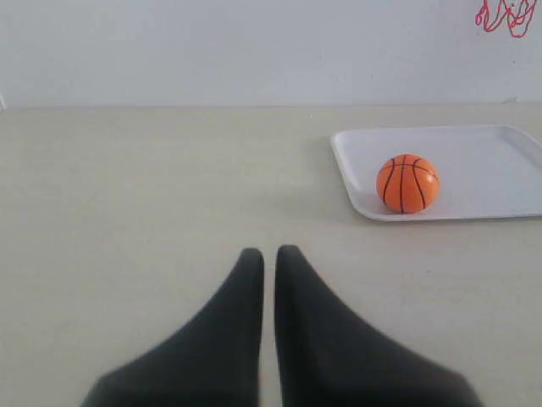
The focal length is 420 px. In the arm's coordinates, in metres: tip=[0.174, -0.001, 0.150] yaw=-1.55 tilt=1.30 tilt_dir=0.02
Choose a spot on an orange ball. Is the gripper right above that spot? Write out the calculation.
Orange ball: at (406, 182)
Going straight down, the gripper lands: below the picture
Gap right in the picture ≈ 0.129 m
Gap up in the picture ≈ 0.247 m
Picture right, in the arm's axes = (cos(yaw), sin(yaw)) = (cos(-1.55), sin(-1.55)) = (0.021, -1.000)
Picture up, in the arm's axes = (-sin(yaw), cos(yaw)) = (1.000, 0.021)
Move = gap right × picture right + gap up × picture up = 0.129 × (0.021, -1.000) + 0.247 × (1.000, 0.021) = (0.250, -0.124) m
Goal = tip + move = (0.174, -0.001) + (0.250, -0.124) = (0.424, -0.125) m
Distance to move = √(0.250² + (-0.124)²) = 0.279 m
Lined up (within 0.02 m)? 0.279 ≥ 0.02, so no
